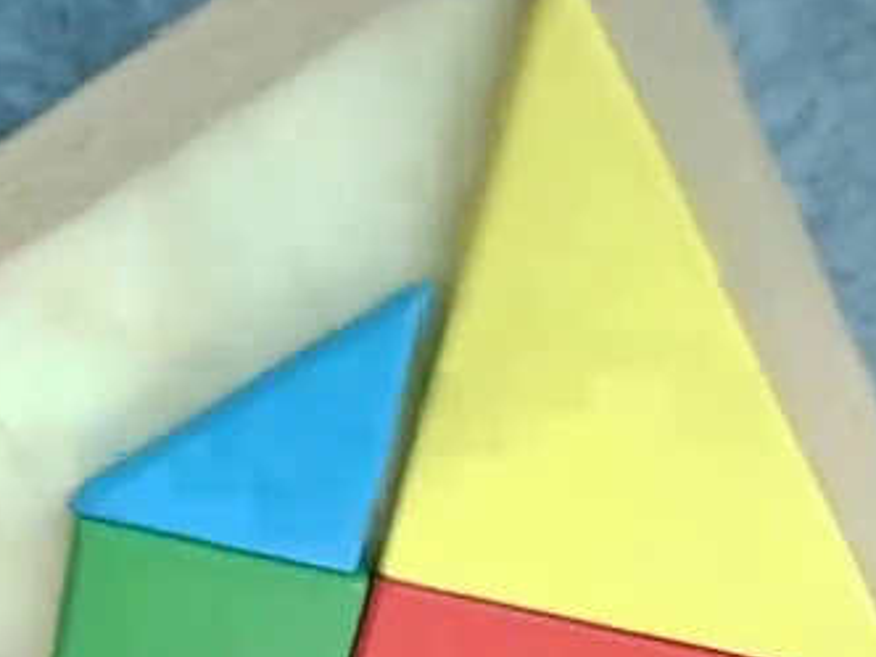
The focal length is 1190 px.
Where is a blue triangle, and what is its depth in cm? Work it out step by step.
Pixel: (275, 473)
Edge pixels: (244, 386), (356, 568)
Size in pixels = √((356 − 244)² + (568 − 386)²) = 214 px
Real size ≈ 2.5 cm
Depth = focal length × real size ÷ size in pixels = 1190 × 2.5 ÷ 214 = 13.9 cm
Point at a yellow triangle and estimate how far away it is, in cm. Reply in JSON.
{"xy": [610, 473], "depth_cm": 13.5}
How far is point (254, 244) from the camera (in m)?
0.131
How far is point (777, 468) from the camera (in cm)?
13.5
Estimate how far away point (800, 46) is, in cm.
12.6
